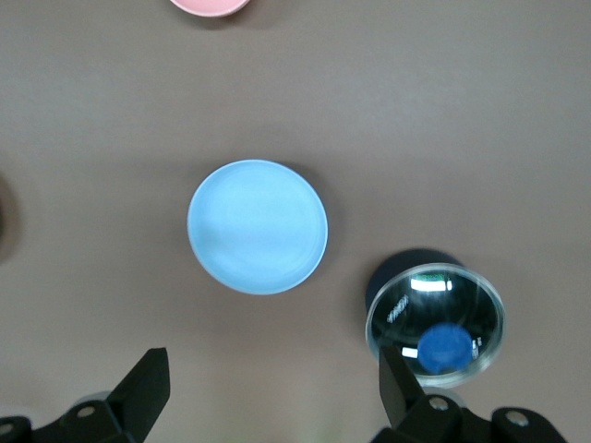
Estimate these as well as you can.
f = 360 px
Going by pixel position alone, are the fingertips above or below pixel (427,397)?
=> The fingertips appear above pixel (427,397) in the camera image.
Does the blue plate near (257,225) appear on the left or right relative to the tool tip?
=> Left, I think.
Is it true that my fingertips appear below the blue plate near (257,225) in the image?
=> Yes.
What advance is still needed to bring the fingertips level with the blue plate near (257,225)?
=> 14.3 in along the approach axis.
